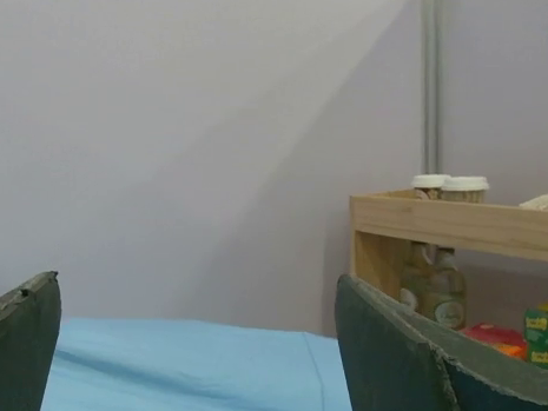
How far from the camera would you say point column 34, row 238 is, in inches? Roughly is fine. about 29 in
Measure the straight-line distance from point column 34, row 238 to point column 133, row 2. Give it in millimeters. about 405 mm
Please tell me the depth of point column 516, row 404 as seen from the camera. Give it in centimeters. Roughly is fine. about 7 cm
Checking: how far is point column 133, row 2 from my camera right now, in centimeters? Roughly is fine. about 80 cm
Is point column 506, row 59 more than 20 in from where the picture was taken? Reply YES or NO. YES
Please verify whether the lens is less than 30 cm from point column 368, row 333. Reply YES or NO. YES
